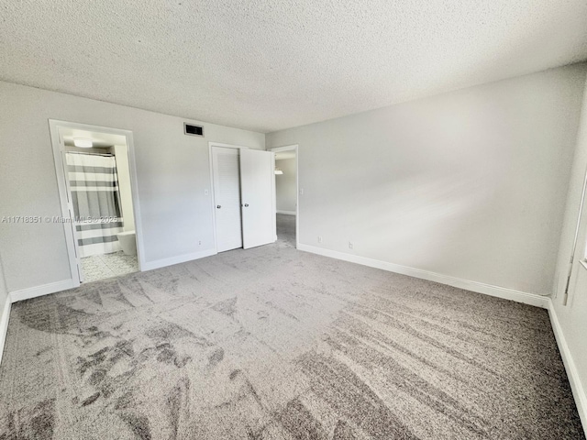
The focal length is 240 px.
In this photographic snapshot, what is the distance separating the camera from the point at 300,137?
15.3 feet

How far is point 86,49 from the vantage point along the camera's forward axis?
6.45 feet

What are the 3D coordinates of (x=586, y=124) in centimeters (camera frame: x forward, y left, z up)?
(200, -247, 81)

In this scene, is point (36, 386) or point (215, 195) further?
point (215, 195)

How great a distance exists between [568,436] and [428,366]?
678 mm

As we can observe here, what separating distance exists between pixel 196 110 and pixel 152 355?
3234mm

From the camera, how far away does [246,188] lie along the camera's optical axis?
4.86 m

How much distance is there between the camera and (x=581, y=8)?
1.53 m

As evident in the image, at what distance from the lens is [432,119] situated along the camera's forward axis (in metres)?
3.10

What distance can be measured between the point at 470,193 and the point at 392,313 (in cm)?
177

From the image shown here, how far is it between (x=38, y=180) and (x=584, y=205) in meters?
5.41

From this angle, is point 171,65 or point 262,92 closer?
point 171,65

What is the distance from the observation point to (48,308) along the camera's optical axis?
262 cm

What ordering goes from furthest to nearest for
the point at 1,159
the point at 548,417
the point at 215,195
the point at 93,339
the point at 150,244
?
the point at 215,195 → the point at 150,244 → the point at 1,159 → the point at 93,339 → the point at 548,417

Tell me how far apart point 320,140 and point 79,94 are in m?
3.45

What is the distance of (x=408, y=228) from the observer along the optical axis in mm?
3447

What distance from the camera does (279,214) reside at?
32.6 ft

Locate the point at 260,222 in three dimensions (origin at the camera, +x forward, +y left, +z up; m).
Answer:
(5.21, 0.74, -0.05)

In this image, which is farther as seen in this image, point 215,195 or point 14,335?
point 215,195

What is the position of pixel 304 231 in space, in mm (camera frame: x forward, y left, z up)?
(4797, -232, -232)

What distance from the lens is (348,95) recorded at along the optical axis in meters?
3.04

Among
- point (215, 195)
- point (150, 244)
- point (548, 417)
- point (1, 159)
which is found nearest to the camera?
point (548, 417)

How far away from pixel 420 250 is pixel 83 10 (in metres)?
4.06
